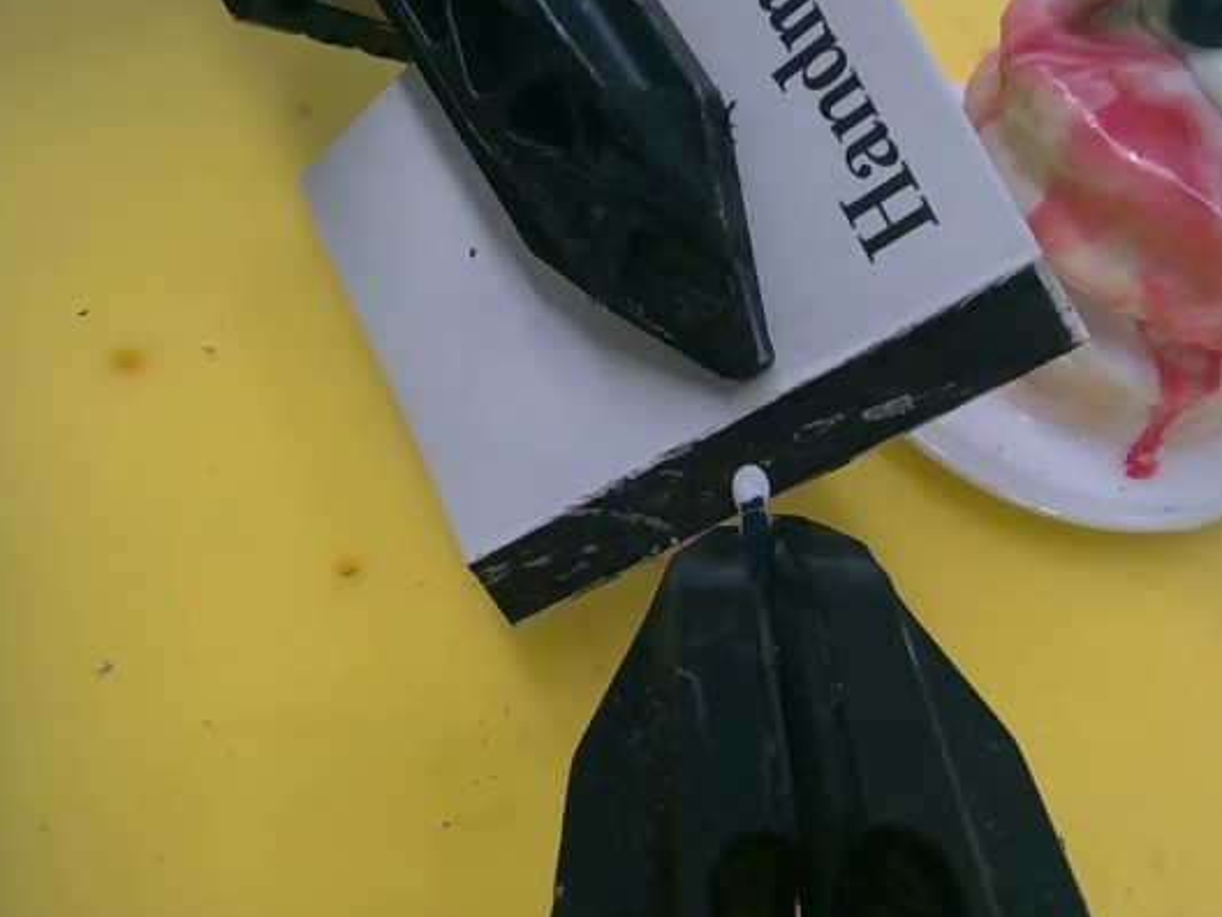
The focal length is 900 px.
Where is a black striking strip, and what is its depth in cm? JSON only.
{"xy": [1003, 332], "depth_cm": 9.8}
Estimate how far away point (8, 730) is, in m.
0.124
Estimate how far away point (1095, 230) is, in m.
0.151
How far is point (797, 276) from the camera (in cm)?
10.4
